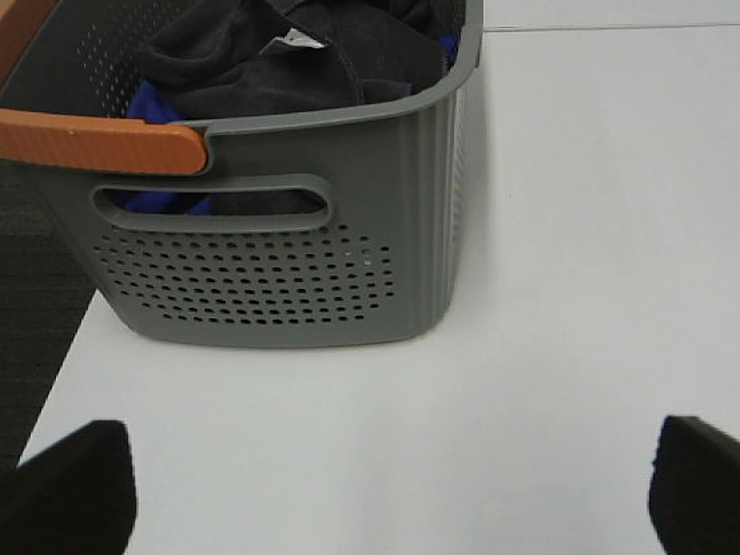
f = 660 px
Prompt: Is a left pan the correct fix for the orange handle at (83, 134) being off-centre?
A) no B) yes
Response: B

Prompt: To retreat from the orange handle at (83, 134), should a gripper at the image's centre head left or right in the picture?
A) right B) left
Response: A

